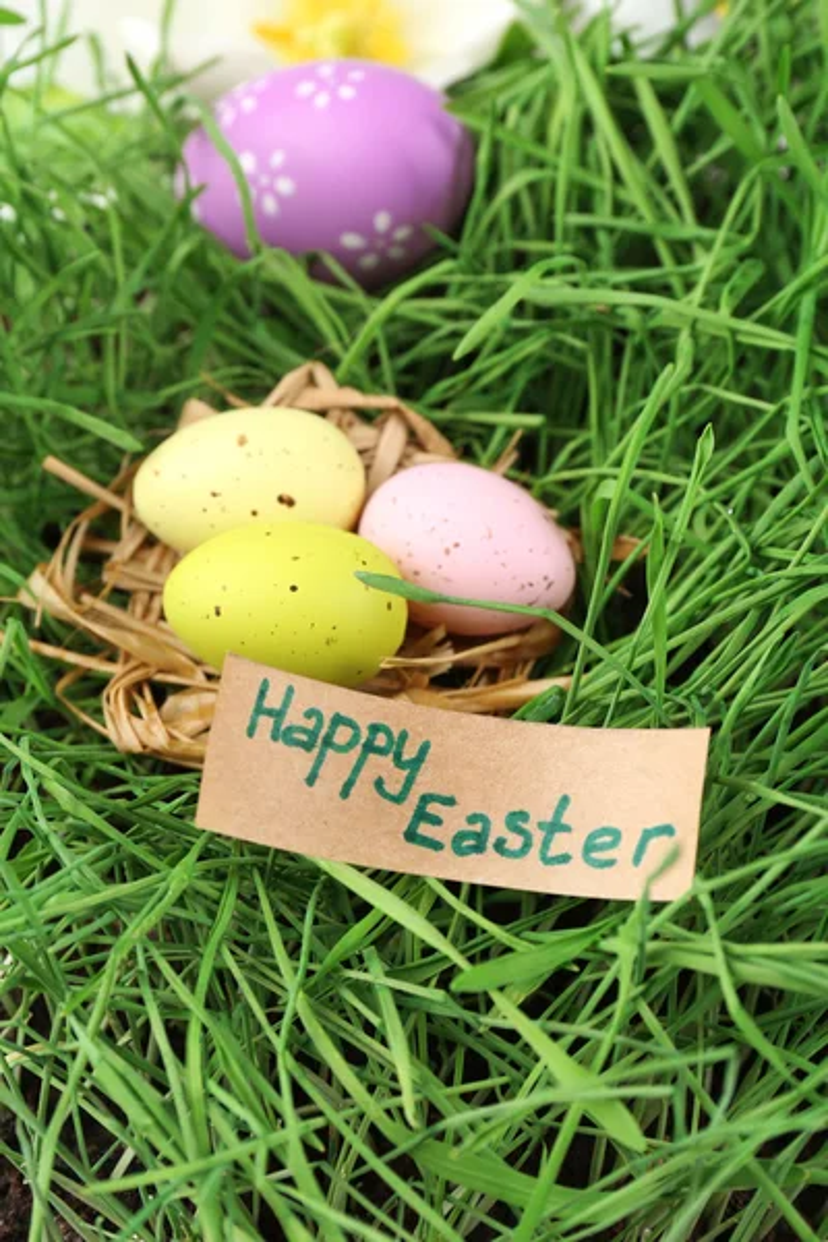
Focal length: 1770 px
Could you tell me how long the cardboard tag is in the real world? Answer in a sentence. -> I'd guess 6.6 centimetres.
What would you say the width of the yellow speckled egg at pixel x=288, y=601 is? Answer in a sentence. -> It measures about 2.1 centimetres.
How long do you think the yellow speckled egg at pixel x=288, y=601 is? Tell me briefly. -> 3.5 centimetres end to end.
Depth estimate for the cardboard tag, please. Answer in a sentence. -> The depth is 23.6 centimetres.
